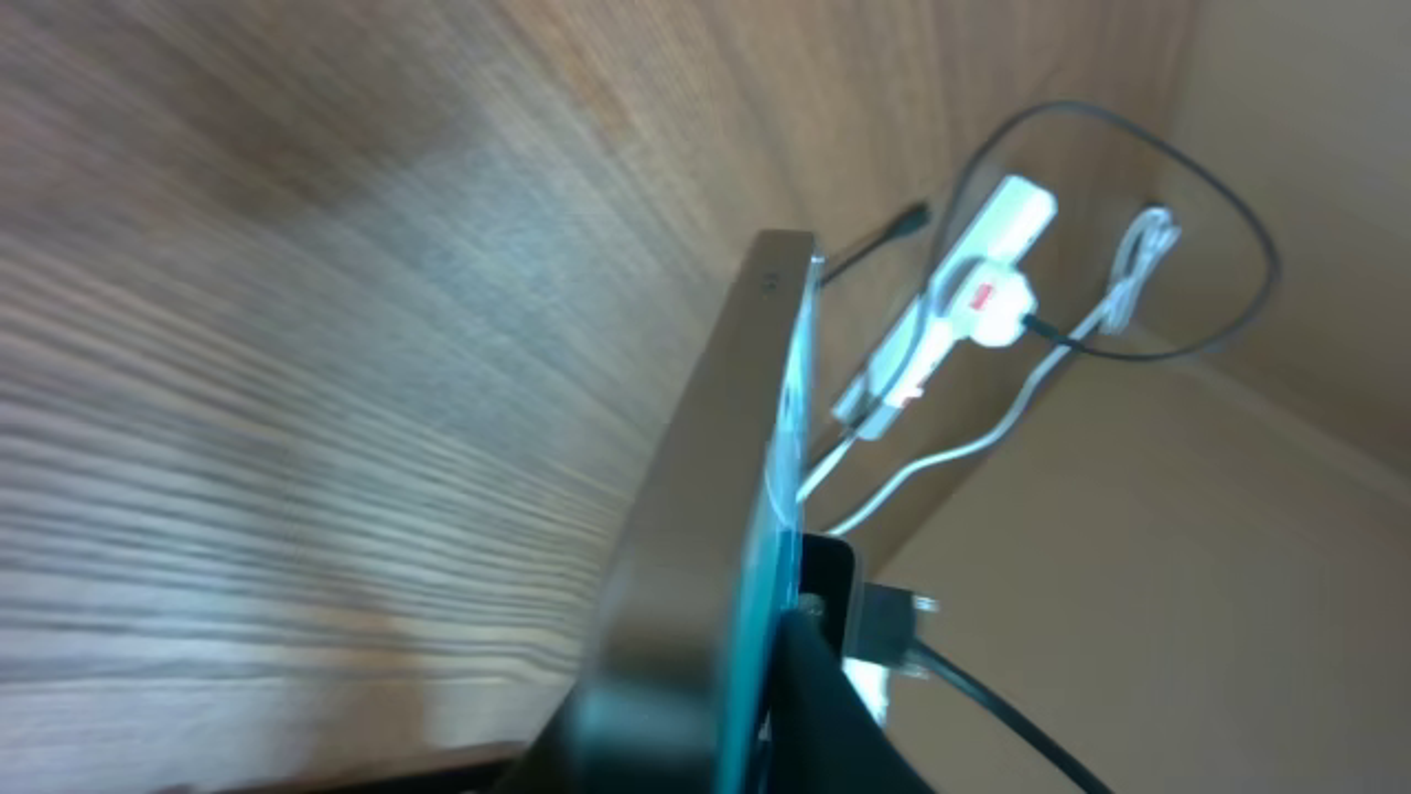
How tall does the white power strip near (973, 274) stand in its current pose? It stands 1.8 in high.
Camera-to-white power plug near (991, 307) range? Around 17.8 in.
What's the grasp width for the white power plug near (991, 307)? I'd say 1.8 in.
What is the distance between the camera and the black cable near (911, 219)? Around 16.5 in.
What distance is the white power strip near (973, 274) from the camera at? The camera is 18.1 in from the white power strip near (973, 274).
